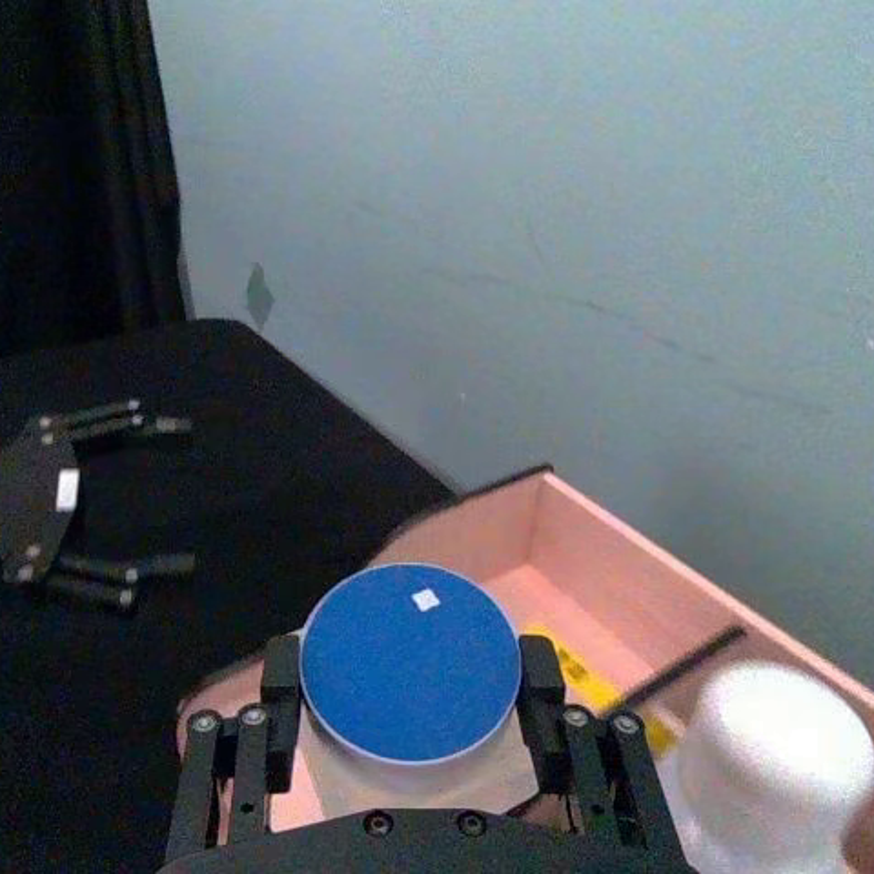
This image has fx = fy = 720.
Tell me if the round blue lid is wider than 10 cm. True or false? false
